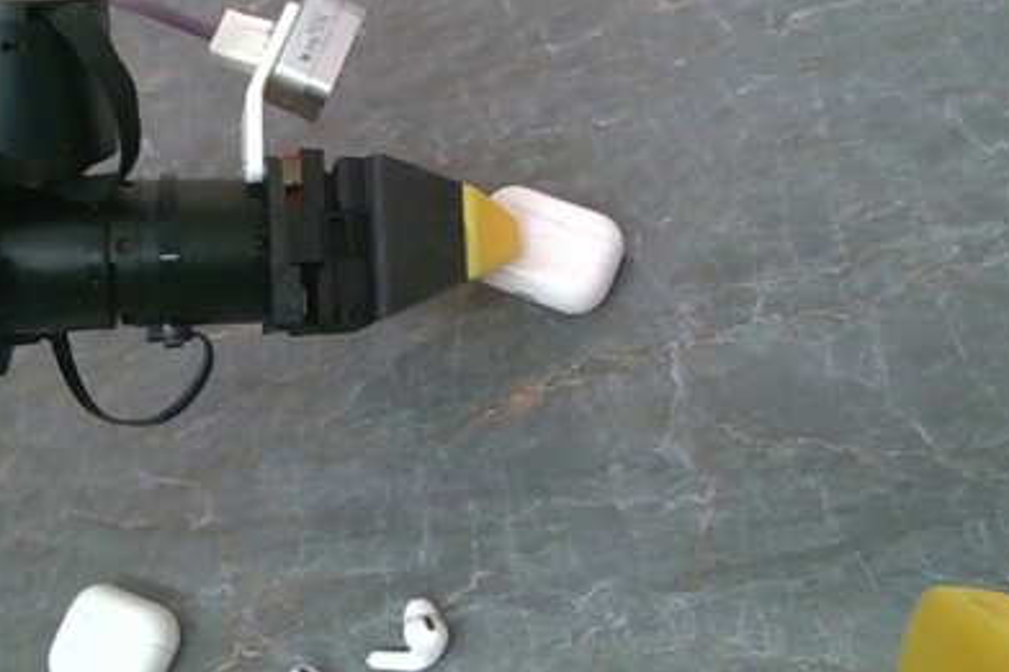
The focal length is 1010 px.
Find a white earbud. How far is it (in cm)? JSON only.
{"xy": [423, 624], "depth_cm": 35.3}
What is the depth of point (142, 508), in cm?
47.3
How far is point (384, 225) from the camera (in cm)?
35.2
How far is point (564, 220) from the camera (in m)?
0.415
